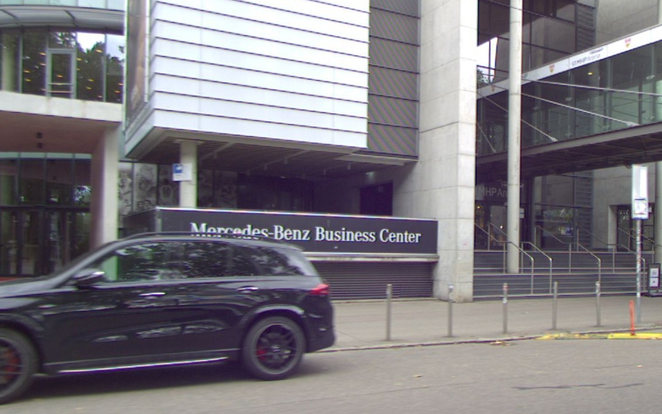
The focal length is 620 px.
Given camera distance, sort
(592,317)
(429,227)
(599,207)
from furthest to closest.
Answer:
(599,207), (429,227), (592,317)

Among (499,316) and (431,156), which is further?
(431,156)

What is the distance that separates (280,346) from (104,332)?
203cm

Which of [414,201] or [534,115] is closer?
[414,201]

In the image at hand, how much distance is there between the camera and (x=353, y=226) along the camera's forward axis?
1767cm

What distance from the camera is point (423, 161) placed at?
19.4m

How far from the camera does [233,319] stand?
7721 millimetres

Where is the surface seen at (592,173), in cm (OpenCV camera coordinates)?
(1360, -170, 3105)

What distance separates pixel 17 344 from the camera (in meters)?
6.99

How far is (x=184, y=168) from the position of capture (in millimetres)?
16488

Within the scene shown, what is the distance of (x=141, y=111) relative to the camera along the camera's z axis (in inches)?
650

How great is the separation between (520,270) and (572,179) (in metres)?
13.2

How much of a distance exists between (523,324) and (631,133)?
977cm

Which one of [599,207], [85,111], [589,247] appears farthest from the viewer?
[599,207]

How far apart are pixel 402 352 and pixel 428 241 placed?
917 centimetres

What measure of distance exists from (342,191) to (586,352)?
53.5 ft

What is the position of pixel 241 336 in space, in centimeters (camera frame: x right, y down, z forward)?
(-107, 152, 769)

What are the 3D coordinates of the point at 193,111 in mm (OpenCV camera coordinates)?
(-3350, -2260, 15971)

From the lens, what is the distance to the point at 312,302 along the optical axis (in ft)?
27.2

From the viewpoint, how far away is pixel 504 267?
68.2 feet

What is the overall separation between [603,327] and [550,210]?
2300cm

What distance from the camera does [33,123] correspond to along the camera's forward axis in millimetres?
16384
